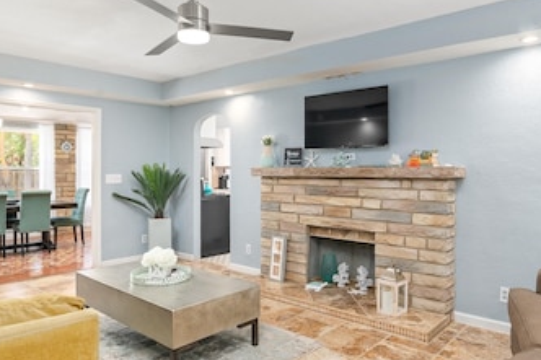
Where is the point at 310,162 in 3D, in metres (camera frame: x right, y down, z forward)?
(0.43, -0.20, 4.42)

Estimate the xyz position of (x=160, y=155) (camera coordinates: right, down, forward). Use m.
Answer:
(-1.60, -0.37, 6.24)

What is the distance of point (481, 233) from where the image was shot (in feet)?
11.0

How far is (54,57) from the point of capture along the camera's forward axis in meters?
4.60

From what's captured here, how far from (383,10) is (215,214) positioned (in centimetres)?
395

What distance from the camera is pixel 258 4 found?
3.01m

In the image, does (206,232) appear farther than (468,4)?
Yes

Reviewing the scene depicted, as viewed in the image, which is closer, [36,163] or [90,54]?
[90,54]

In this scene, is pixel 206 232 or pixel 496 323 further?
pixel 206 232

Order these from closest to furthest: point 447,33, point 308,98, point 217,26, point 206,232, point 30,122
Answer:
point 217,26 < point 447,33 < point 308,98 < point 206,232 < point 30,122

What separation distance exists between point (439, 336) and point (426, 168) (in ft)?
4.27

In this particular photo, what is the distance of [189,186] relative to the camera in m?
6.01

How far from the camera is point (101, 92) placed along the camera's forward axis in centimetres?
523

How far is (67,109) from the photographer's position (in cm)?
545

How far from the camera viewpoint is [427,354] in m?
2.88

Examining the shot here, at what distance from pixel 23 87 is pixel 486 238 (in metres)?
5.08

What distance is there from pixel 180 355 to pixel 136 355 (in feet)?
0.99

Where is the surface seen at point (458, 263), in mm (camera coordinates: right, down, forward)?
(1586, 693, 3471)

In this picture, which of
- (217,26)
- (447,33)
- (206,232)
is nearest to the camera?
(217,26)

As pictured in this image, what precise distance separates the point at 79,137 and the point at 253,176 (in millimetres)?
6083

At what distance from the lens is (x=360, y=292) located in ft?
13.0

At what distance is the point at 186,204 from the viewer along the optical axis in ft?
19.8

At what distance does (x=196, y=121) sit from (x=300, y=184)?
2207 mm
